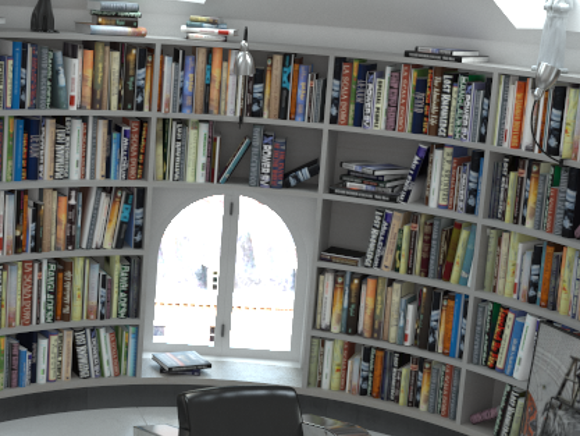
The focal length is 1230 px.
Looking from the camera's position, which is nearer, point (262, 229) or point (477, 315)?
point (477, 315)

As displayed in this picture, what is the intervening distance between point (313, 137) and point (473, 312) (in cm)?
136

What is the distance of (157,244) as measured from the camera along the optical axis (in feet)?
23.7

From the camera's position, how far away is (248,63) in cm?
631

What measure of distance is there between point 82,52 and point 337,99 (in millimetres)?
1378

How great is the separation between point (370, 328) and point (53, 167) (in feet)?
6.32

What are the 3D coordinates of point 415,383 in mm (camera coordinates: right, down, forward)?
(678, 899, 6739)

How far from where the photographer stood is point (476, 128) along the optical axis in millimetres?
6335

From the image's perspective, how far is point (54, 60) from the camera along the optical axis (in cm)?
633

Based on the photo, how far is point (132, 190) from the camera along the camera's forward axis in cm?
675

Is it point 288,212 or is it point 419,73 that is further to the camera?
point 288,212

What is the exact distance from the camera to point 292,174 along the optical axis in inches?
267

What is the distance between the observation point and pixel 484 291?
641 centimetres

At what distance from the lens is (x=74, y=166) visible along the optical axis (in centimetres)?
653

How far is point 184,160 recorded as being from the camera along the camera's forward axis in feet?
22.2

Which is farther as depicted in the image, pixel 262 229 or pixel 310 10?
pixel 262 229

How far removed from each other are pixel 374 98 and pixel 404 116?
19 centimetres

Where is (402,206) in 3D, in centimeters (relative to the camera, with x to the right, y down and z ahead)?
(60, -6, 658)

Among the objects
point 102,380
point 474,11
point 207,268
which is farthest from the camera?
point 207,268

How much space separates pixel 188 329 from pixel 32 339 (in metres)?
26.1

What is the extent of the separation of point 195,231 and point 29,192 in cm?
2570

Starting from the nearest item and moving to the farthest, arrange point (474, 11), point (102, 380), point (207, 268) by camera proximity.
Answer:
point (474, 11) → point (102, 380) → point (207, 268)

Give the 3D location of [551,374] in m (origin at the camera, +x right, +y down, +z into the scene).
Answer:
(1.26, 0.75, 6.00)
